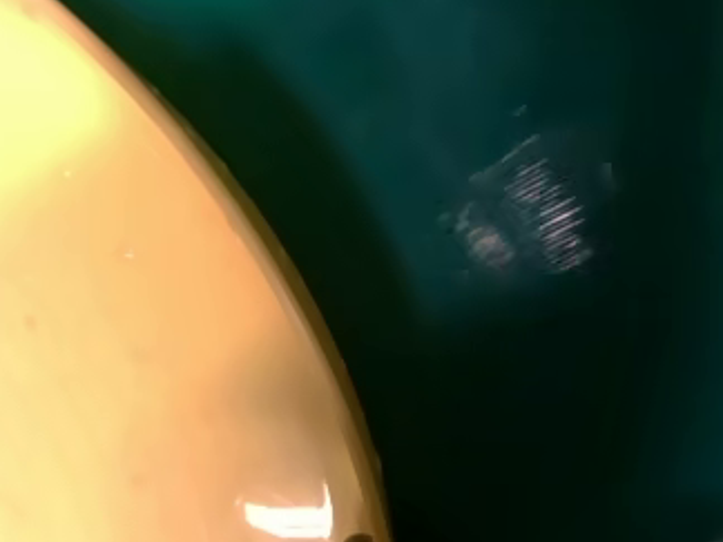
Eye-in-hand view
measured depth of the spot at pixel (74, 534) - 112 millimeters
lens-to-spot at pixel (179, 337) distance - 99 millimeters
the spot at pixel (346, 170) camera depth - 87 millimeters
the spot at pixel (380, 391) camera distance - 92 millimeters
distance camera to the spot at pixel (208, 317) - 97 millimeters
